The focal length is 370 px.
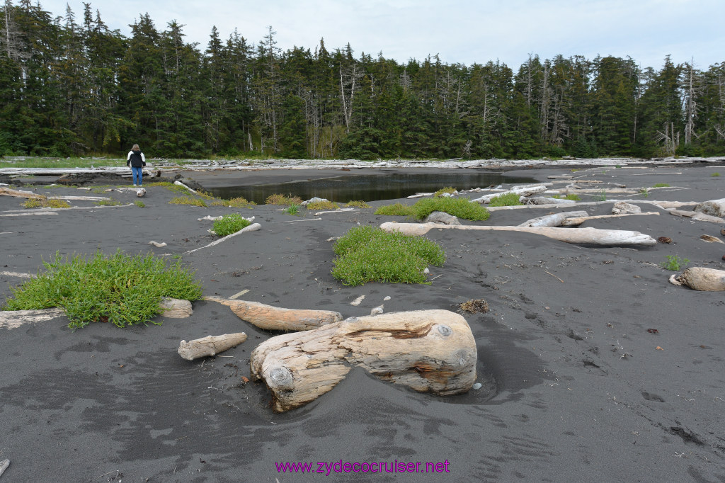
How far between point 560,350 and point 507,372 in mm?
915

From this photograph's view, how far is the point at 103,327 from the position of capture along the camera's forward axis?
4090 mm

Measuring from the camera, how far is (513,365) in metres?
4.10

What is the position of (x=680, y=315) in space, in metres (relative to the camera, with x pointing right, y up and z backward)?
(4.64, -1.08, -5.37)

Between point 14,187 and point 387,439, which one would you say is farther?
point 14,187

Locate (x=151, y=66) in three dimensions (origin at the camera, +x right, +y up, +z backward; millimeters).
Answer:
(-29162, 24179, -50719)

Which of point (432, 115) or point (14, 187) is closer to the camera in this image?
point (14, 187)

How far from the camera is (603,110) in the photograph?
6362 centimetres

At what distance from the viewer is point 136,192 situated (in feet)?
59.7

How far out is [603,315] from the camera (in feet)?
17.7

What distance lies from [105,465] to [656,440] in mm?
4231

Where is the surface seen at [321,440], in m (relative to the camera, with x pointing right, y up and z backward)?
(-0.32, -1.55, -2.87)

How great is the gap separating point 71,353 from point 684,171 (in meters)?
43.0

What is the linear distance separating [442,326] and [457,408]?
0.73m

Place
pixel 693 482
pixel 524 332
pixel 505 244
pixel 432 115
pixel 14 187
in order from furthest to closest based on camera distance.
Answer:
pixel 432 115 → pixel 14 187 → pixel 505 244 → pixel 524 332 → pixel 693 482

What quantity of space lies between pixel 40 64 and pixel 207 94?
19.7 meters

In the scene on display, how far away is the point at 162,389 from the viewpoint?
3.44 meters

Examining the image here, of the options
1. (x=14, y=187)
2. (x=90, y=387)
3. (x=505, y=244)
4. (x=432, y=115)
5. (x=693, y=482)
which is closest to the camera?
(x=693, y=482)

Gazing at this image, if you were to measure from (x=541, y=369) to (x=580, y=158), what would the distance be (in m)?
67.2

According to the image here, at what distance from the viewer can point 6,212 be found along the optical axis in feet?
37.5

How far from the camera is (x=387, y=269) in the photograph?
6.09 meters

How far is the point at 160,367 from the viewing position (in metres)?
3.74

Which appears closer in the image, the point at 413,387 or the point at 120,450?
the point at 120,450
